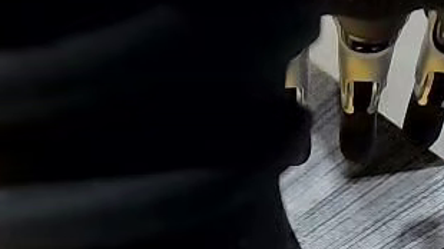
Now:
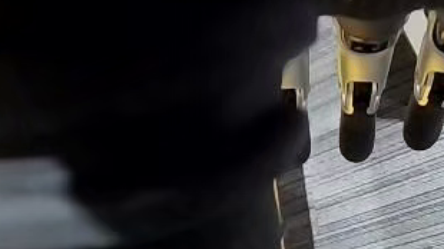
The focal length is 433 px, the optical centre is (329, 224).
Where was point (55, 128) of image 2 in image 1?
on the gripper
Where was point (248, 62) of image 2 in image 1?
on the gripper
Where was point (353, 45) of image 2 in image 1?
on the gripper
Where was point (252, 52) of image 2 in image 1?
on the gripper
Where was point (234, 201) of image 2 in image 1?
on the gripper
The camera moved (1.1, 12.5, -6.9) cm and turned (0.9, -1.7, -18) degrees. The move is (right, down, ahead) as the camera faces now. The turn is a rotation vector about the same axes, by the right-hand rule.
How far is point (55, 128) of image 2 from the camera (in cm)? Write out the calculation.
Match in image 1: it moves with the camera, so can't triangulate
Depth by eye ≈ 4.1 cm
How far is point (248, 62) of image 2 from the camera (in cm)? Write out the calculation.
Match in image 1: it moves with the camera, so can't triangulate
Depth by eye ≈ 4.9 cm
